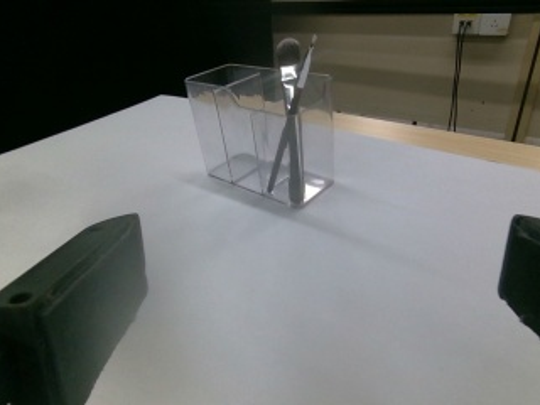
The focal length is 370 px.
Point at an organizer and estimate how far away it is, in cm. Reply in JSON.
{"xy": [264, 130], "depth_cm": 29.6}
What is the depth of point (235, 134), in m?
0.32
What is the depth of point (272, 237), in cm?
29.2
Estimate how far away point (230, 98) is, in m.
0.30
